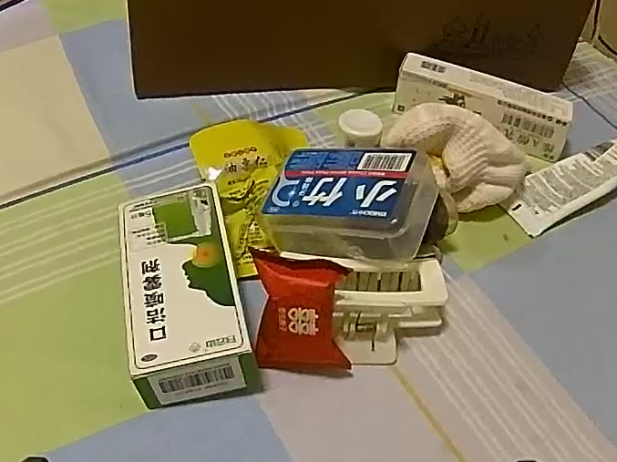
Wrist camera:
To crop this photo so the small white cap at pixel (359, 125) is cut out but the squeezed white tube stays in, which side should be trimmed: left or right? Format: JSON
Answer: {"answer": "left"}
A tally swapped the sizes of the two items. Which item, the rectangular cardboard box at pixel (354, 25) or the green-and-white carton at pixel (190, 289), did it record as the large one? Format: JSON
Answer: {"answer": "the green-and-white carton"}
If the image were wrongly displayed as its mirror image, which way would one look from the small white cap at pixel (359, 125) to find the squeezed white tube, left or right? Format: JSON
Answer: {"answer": "left"}
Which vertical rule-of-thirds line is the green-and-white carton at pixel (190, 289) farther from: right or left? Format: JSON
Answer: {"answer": "right"}
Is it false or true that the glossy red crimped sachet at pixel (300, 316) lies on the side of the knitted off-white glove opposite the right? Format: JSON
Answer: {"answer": "true"}
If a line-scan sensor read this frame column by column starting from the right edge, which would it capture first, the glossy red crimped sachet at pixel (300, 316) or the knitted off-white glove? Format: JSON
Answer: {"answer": "the knitted off-white glove"}
